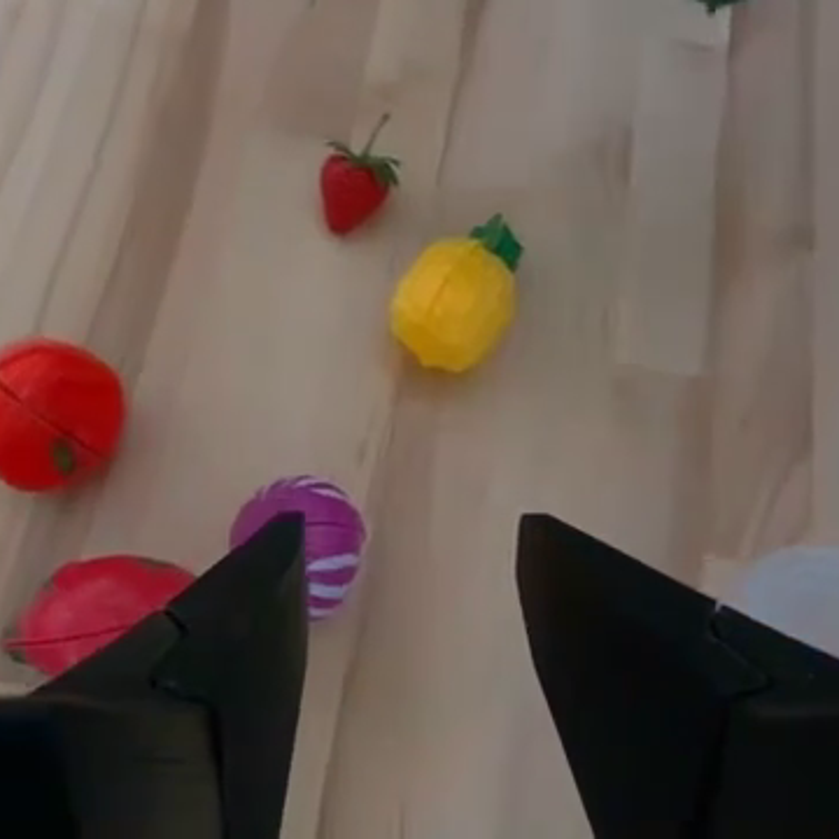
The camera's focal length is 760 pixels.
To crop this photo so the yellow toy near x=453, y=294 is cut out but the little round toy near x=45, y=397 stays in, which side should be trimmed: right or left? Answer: right
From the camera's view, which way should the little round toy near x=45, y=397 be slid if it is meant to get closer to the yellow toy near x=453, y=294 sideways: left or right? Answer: right
